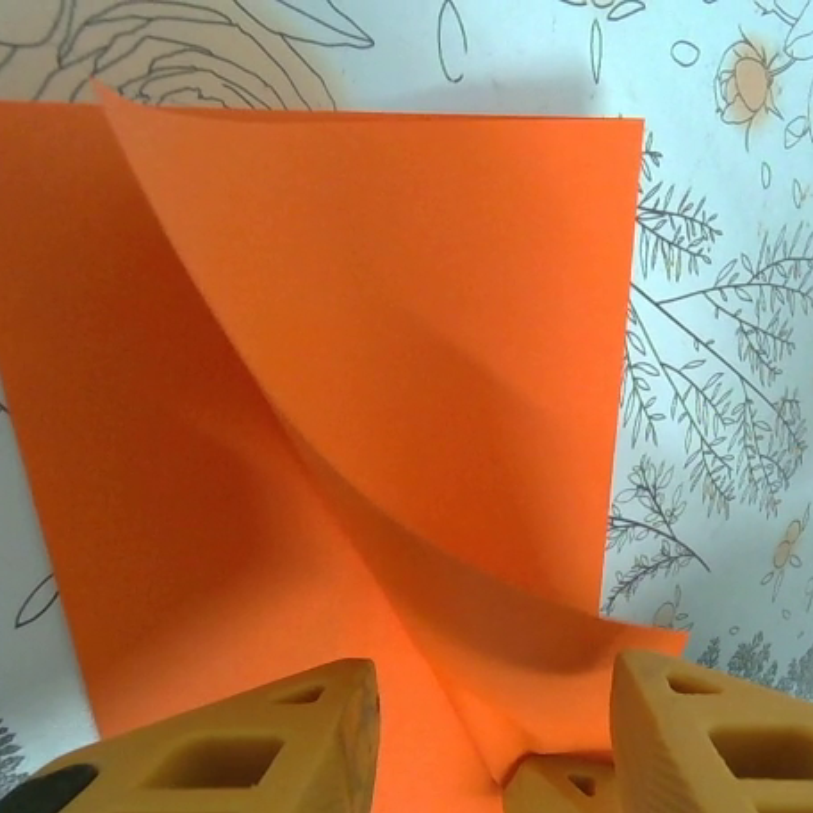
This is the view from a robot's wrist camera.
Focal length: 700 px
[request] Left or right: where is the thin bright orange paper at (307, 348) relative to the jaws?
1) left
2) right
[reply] 1
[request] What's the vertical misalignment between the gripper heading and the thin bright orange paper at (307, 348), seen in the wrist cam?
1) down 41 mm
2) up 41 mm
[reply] 2
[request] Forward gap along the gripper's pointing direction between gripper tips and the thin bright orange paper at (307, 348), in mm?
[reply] 21 mm
